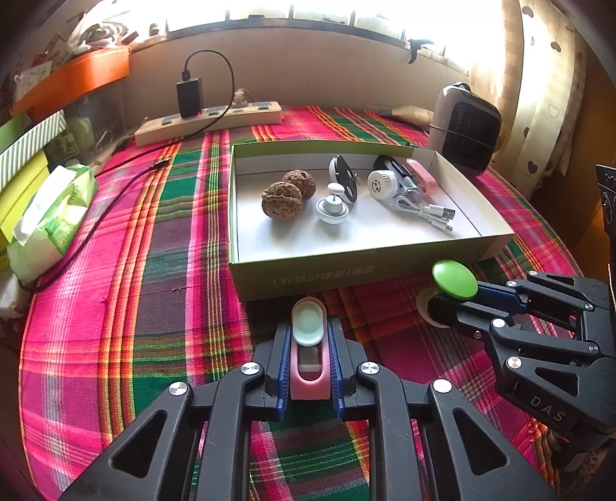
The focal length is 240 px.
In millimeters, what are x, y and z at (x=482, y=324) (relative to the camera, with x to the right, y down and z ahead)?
(91, 33, 96)

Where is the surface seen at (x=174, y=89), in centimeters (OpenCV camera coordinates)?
(-28.9, -37.2, 35.0)

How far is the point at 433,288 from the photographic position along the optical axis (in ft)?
0.50

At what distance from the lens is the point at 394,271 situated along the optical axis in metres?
0.14

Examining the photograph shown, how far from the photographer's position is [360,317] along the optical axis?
13.5 cm

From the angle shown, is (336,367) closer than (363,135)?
Yes

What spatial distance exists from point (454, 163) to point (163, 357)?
397 mm

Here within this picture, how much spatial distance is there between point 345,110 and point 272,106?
0.638ft

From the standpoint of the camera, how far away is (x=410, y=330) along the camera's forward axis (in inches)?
5.19

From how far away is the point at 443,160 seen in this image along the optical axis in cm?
23.1

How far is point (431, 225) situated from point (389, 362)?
139mm

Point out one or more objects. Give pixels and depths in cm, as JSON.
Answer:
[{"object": "plaid tablecloth", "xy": [127, 278], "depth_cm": 13.5}, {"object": "pale mint lid", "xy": [308, 323], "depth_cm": 10.7}, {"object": "green cardboard box", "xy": [369, 270], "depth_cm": 13.6}]

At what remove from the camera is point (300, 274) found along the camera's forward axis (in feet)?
0.40

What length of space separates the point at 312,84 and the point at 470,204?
43.4cm

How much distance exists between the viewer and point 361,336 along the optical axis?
0.419 feet

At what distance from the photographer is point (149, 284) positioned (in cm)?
13.5

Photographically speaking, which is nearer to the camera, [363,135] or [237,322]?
[237,322]

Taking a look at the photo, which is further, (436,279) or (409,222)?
(409,222)
